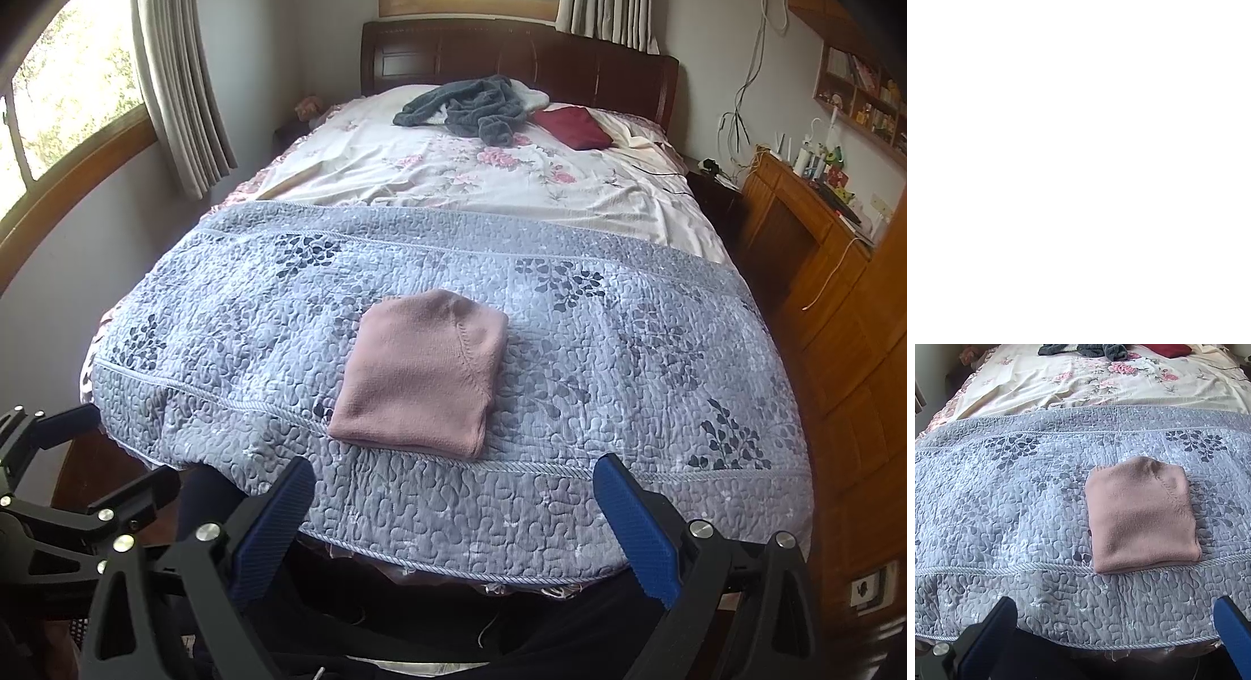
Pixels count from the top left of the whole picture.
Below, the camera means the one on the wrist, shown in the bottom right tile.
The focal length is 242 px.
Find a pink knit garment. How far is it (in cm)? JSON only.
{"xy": [1140, 515], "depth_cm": 48.4}
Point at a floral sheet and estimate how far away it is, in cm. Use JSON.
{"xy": [1106, 381], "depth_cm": 95.4}
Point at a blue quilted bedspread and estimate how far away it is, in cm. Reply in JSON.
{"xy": [976, 511], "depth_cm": 52.8}
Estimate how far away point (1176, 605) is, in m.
0.446
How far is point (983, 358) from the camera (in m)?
1.258
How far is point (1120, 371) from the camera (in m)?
1.007
